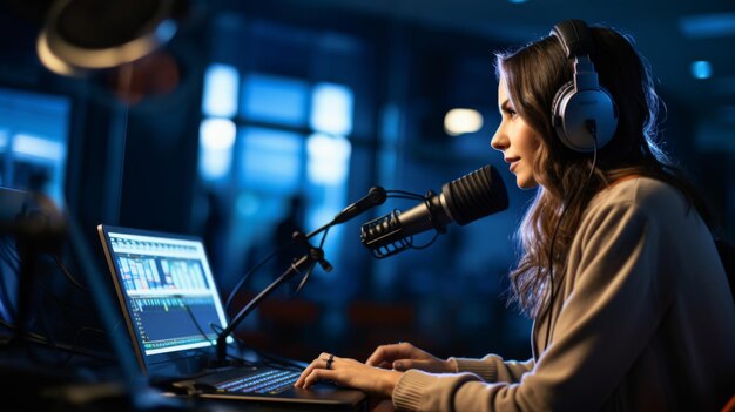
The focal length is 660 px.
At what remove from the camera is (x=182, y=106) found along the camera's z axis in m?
3.46

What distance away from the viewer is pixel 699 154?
17.2 feet

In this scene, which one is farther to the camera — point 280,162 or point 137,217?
point 280,162

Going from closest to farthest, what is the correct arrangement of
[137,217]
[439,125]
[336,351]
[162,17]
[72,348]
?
[162,17] < [72,348] < [137,217] < [336,351] < [439,125]

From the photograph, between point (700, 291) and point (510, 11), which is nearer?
point (700, 291)

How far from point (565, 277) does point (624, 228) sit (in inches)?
7.4

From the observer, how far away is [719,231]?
1.24 m

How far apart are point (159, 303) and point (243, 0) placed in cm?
519

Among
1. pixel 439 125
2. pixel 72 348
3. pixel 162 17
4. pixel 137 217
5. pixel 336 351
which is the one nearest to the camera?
pixel 162 17

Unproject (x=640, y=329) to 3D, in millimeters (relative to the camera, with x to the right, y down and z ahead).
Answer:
(413, 186, 1002)

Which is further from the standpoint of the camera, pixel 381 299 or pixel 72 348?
pixel 381 299

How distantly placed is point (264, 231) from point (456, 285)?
6.14 ft

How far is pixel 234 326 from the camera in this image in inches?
55.3

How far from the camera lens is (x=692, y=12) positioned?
17.2 ft

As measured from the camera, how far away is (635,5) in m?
5.43

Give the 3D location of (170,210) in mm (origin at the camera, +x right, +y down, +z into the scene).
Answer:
(-805, 19, 2713)

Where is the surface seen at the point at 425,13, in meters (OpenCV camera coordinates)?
(0.54, -1.80, 6.19)

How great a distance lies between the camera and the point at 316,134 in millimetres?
5984

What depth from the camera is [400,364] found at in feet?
4.25

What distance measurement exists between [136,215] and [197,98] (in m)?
1.45

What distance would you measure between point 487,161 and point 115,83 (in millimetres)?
4241

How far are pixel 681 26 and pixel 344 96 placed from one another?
9.71ft

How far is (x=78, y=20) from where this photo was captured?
961mm
